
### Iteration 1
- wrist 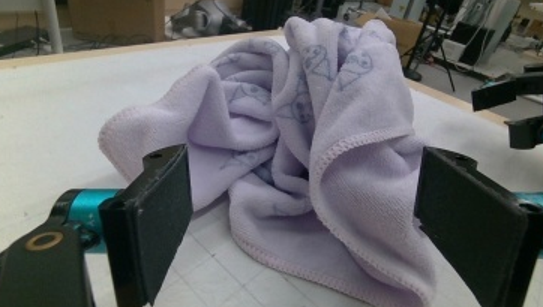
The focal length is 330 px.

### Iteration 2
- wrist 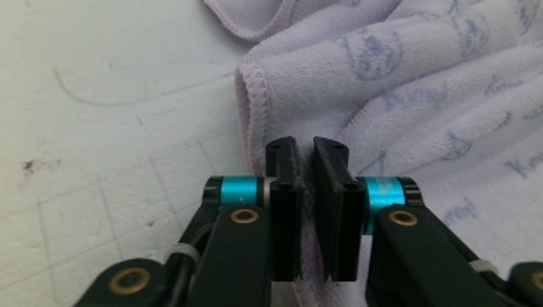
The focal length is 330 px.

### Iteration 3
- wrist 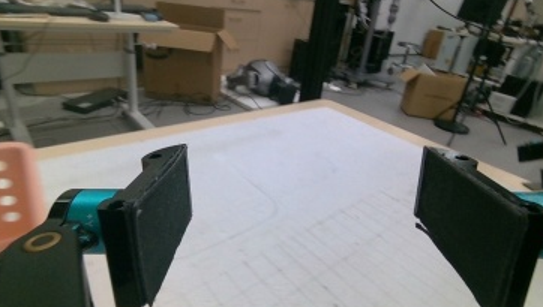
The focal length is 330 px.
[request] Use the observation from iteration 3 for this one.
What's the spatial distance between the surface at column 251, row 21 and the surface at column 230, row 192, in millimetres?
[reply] Around 2751 mm
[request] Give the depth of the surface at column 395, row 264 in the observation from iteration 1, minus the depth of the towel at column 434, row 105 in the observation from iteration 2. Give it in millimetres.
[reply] 29 mm
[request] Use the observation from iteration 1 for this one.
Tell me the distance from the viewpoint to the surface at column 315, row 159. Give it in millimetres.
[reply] Around 153 mm
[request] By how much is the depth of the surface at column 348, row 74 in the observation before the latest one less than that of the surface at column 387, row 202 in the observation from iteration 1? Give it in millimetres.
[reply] 38 mm
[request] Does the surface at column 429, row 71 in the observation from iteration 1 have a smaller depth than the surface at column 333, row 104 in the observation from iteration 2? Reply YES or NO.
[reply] NO
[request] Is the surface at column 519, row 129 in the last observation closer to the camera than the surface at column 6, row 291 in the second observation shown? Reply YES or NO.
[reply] NO
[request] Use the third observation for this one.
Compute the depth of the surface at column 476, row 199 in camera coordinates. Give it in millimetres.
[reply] Around 76 mm
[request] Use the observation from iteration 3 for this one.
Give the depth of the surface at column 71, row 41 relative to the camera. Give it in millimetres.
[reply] Around 1756 mm
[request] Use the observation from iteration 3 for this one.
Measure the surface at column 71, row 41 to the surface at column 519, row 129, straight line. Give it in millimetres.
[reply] Around 3322 mm
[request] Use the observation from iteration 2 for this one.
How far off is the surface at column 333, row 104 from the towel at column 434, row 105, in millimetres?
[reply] Around 43 mm
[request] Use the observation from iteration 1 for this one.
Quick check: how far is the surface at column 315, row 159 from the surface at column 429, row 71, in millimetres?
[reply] Around 2914 mm
